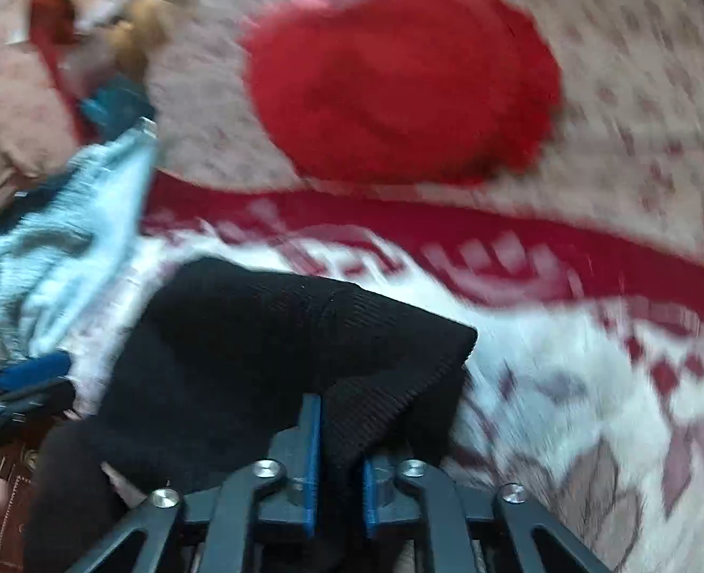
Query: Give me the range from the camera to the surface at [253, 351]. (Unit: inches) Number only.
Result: 5.8
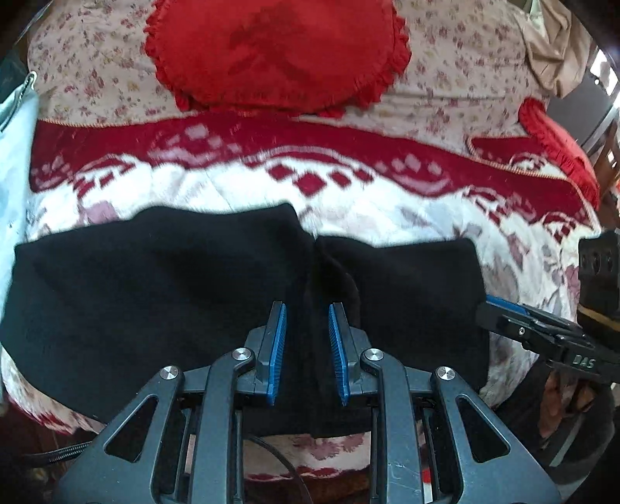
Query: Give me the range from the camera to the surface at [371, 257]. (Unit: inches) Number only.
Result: 5.4
